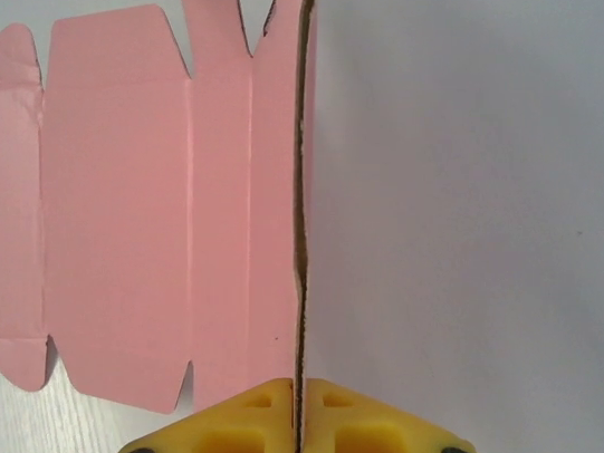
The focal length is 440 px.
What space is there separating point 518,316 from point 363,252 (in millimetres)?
103

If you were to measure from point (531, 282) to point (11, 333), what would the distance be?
32.0cm

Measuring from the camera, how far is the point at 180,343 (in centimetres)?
22.5

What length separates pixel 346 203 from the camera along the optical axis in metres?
0.294

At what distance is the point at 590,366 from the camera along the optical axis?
0.862 feet

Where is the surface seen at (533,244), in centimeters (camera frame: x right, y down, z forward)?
(15.1, 1.2, 28.6)

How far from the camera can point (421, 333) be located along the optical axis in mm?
268

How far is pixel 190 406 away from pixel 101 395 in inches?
2.09

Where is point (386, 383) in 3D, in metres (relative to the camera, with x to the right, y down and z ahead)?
(0.050, 0.093, 0.259)

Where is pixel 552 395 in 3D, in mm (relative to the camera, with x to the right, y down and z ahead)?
(148, 100, 258)

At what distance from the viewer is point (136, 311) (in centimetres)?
23.1

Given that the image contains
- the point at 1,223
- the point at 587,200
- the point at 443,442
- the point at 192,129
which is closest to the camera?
the point at 443,442

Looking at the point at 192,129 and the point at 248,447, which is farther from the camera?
the point at 192,129

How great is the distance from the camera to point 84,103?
9.37 inches

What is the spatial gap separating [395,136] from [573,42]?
6.40 inches

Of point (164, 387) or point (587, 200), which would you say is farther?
point (587, 200)

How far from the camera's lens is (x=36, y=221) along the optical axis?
247 mm

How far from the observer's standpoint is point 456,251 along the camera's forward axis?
28.4 cm

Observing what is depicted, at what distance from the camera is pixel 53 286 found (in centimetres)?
24.5

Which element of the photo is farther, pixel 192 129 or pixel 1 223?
pixel 1 223

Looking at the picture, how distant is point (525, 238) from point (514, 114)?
9.3cm

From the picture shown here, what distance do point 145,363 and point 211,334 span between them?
0.045m

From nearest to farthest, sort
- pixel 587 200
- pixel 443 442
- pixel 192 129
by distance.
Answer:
pixel 443 442 → pixel 192 129 → pixel 587 200
